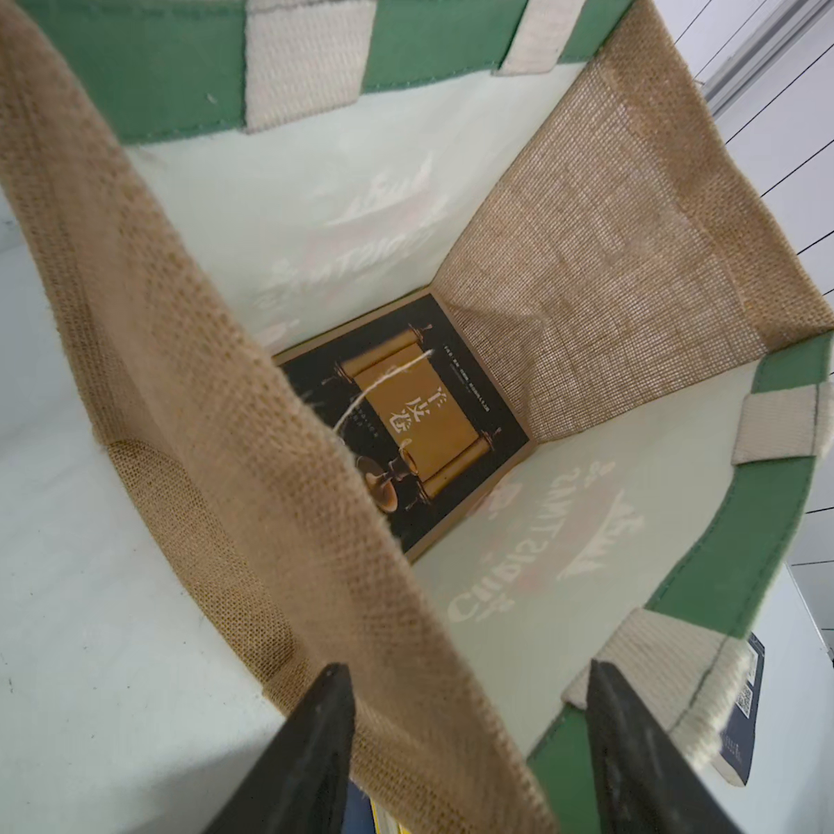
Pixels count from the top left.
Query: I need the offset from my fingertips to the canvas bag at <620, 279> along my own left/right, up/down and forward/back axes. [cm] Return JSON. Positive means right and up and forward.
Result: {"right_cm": 9.1, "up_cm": 3.3, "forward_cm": 21.1}
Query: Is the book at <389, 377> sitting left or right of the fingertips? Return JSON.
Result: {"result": "left"}
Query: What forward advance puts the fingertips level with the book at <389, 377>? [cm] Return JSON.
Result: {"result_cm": 25.5}
